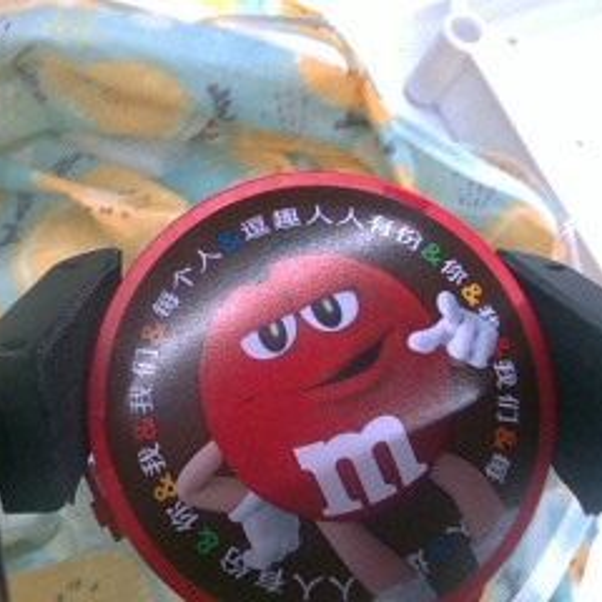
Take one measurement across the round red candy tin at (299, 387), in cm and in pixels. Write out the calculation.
Actual size ≈ 7.0 cm
Endpoints: (91, 387), (550, 387)
Size in pixels = 550 - 91 = 459 px
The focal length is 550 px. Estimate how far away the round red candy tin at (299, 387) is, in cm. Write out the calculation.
Distance = focal length · actual size / size in pixels = 550 · 7.0 / 459 = 8.4 cm
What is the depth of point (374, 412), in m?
0.082
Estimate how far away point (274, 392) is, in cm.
8.2
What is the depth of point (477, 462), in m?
0.082
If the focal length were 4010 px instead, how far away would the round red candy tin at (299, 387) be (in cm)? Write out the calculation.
Distance = focal length · actual size / size in pixels = 4010 · 7.0 / 459 = 61.2 cm
